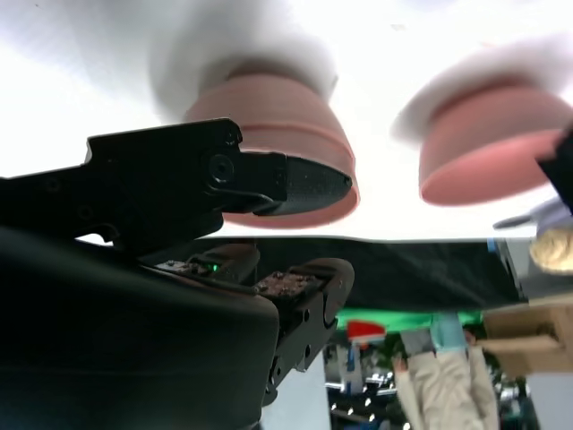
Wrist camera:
hey which is further back, the spot at pixel (173,138) or the spot at pixel (262,38)
Answer in a sentence.

The spot at pixel (262,38) sits farther back.

hey which is further back, the spot at pixel (539,285) or the spot at pixel (201,78)
Answer in a sentence.

The spot at pixel (539,285) sits farther back.

hey which is further back, the spot at pixel (498,299) or the spot at pixel (126,97)
Answer in a sentence.

The spot at pixel (498,299) sits farther back.

Compute the depth of the spot at pixel (99,221) in camera coordinates. In cm, please. Answer in a sentence.

I'd say 7.0 cm.

Checking: how far is the spot at pixel (262,38) from the spot at pixel (539,285)? In cm, please. Tell me briefly.

Just about 173.9 cm.

